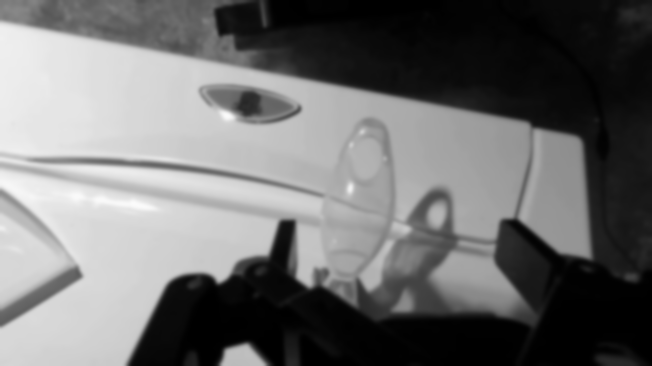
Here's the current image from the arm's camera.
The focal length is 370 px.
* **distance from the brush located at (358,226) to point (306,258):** 5.4 centimeters
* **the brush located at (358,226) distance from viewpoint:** 32.9 centimeters
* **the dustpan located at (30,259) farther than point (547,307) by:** 22.5 centimeters
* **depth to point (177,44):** 116.7 centimeters
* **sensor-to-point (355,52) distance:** 117.6 centimeters
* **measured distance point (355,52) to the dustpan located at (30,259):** 104.2 centimeters
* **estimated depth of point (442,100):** 120.3 centimeters
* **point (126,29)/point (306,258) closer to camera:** Point (306,258)
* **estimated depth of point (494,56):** 119.2 centimeters
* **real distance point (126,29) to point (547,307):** 137.0 centimeters
